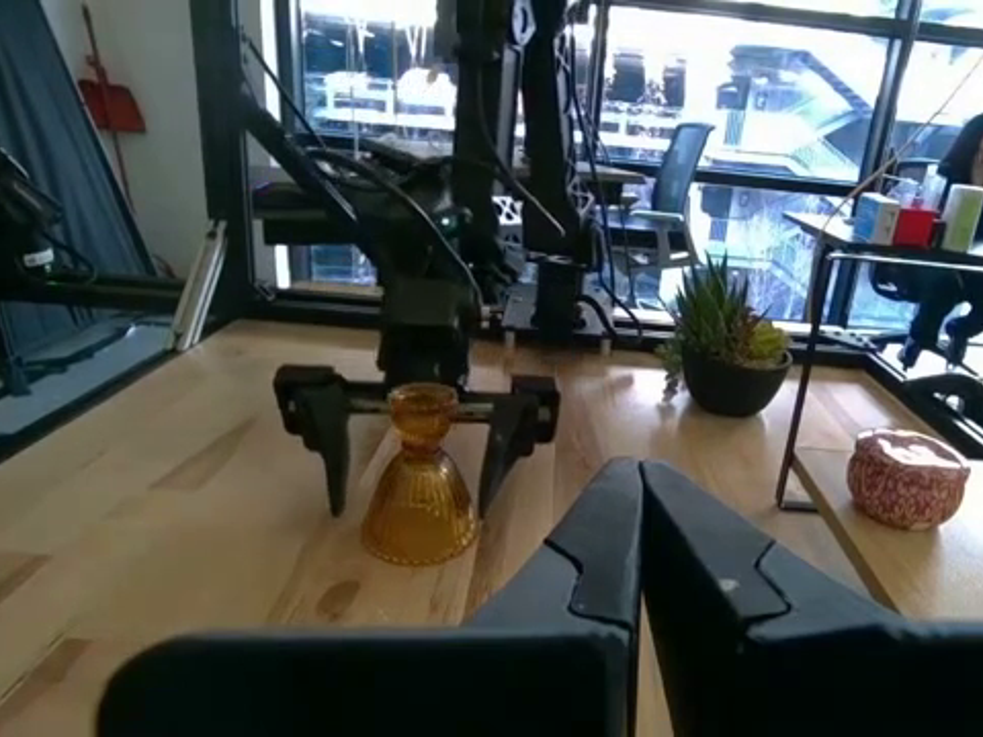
Query: Looking at this frame, should the TCP go left to align with the amber candle stick holder at (418, 525)? Return a boolean.
Result: true
Query: What is the depth gap between the gripper fingertips and the amber candle stick holder at (418, 525), along the approach direction only? Tell me briefly.
Result: Still 231 millimeters.
